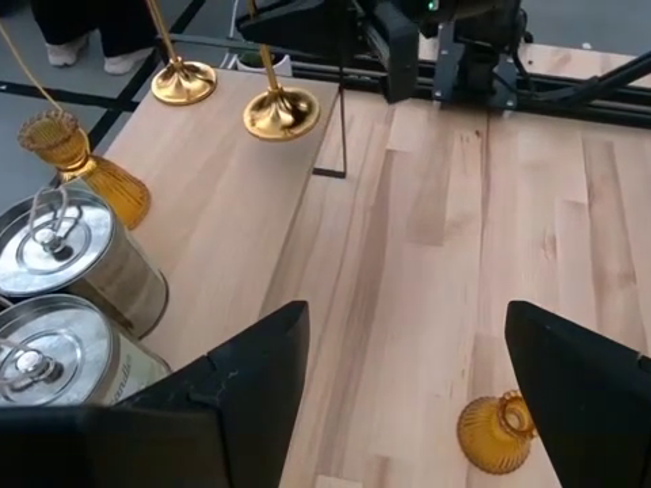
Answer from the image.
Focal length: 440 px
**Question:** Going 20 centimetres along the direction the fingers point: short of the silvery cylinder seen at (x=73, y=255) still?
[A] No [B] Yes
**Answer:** [A] No

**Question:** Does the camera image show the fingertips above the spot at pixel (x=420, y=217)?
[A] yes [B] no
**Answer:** [B] no

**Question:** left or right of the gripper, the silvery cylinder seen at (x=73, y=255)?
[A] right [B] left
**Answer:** [B] left

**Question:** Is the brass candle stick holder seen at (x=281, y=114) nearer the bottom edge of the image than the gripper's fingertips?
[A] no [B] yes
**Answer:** [A] no

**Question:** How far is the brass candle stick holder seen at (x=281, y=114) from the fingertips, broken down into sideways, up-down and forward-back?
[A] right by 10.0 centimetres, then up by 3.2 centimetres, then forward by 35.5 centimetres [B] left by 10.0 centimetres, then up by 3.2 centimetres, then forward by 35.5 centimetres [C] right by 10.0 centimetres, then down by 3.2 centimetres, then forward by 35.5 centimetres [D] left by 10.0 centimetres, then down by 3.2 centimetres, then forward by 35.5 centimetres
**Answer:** [B] left by 10.0 centimetres, then up by 3.2 centimetres, then forward by 35.5 centimetres

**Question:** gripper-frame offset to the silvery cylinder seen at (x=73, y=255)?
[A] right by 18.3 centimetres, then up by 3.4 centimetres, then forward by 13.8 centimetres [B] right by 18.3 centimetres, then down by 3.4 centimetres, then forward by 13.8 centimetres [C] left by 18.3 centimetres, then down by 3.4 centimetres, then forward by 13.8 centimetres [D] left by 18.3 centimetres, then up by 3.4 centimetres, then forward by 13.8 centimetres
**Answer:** [C] left by 18.3 centimetres, then down by 3.4 centimetres, then forward by 13.8 centimetres

